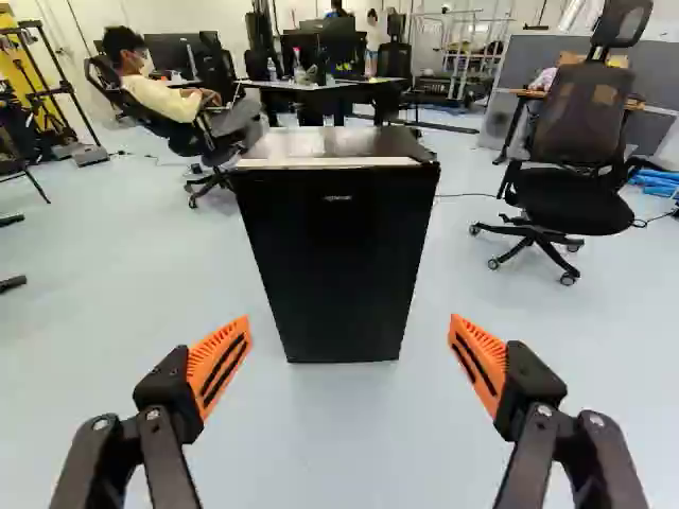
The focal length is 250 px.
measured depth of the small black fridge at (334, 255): 689 millimeters
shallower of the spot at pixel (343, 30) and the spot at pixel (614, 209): The spot at pixel (614, 209)
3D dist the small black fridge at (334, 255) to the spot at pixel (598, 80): 1559 millimeters
